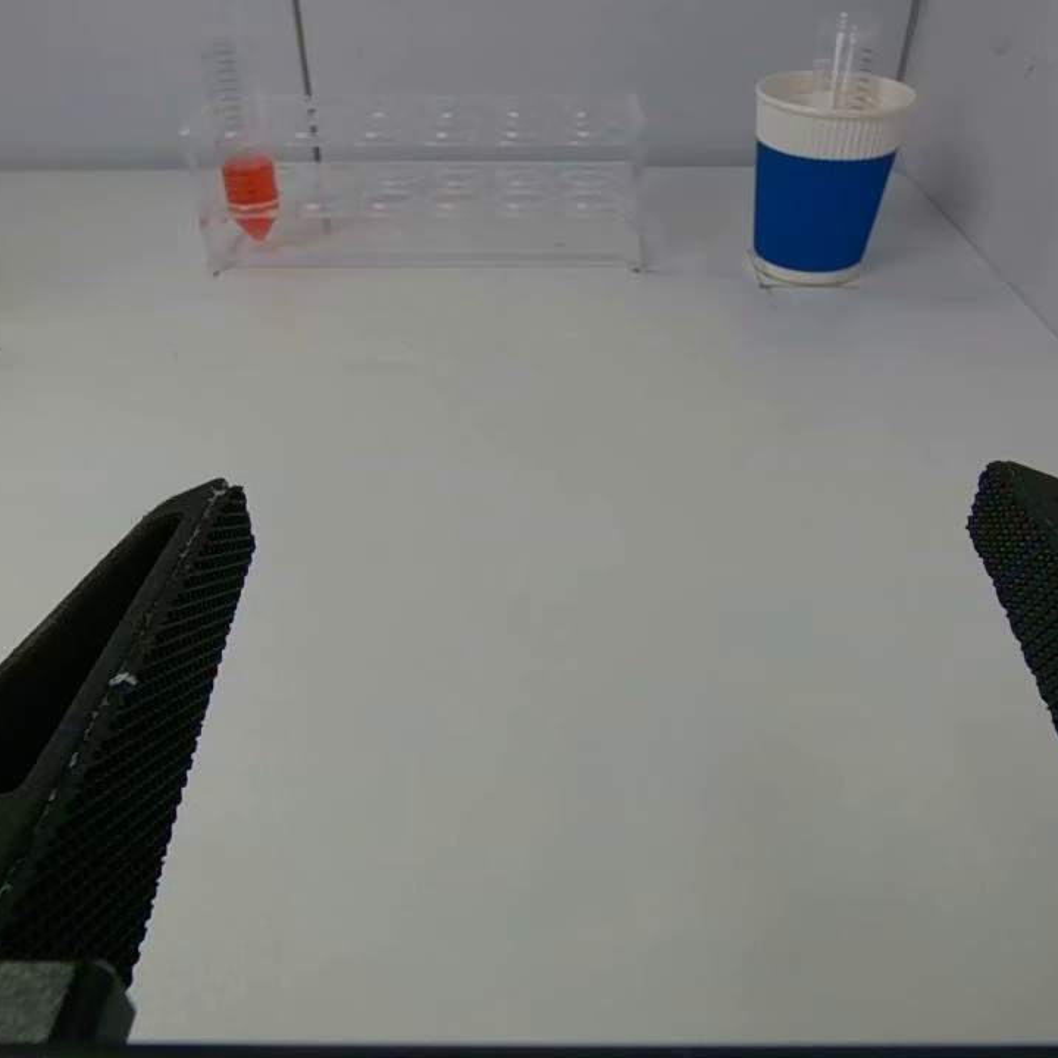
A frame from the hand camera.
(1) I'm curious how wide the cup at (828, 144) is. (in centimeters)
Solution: Close to 6.3 centimeters.
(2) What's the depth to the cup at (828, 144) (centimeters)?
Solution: Around 45.0 centimeters.
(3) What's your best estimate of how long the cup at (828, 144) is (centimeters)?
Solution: Best guess, 8.8 centimeters.
